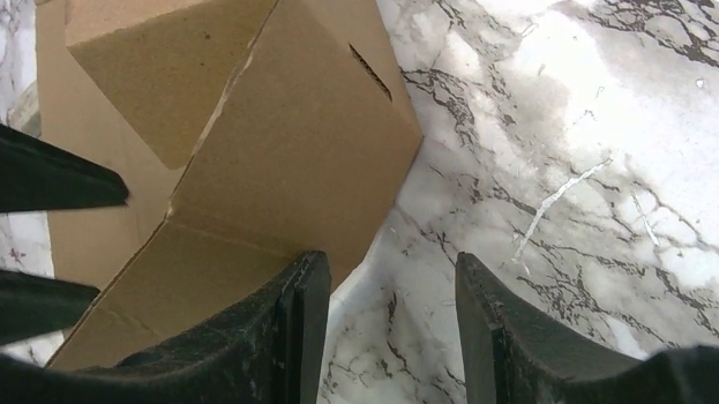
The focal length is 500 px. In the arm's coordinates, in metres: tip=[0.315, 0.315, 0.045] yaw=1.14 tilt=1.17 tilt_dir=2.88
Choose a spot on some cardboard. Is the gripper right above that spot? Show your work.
Cardboard: pixel (226, 37)
Going straight down, the gripper lands at: (426, 274)
Offset right in the picture ≈ -0.010 m
Offset up in the picture ≈ 0.041 m
Picture right, in the arm's axes = (cos(yaw), sin(yaw)) = (cos(1.14), sin(1.14)) = (0.418, 0.909)
Picture up, in the arm's axes = (-sin(yaw), cos(yaw)) = (-0.909, 0.418)
Move = offset right × picture right + offset up × picture up = -0.010 × (0.418, 0.909) + 0.041 × (-0.909, 0.418) = (-0.041, 0.008) m
Goal = tip + move = (0.315, 0.315) + (-0.041, 0.008) = (0.274, 0.323) m
Length of the move = √((-0.041)² + 0.008²) = 0.042 m
Lined up (within 0.02 m)? 0.042 ≥ 0.02, so no
